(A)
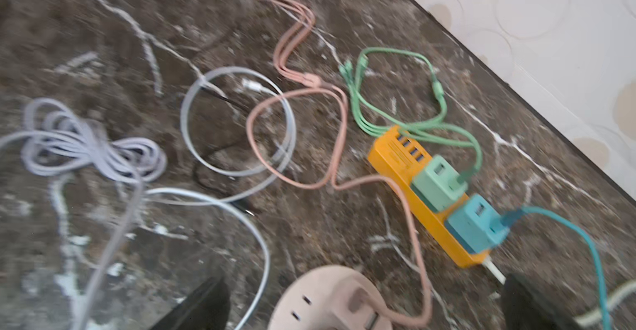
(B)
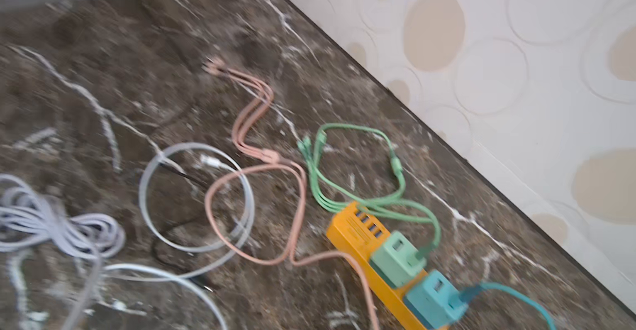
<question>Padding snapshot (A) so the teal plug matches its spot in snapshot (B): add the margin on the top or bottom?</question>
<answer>Top.</answer>
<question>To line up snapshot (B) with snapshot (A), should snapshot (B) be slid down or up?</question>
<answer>Up.</answer>
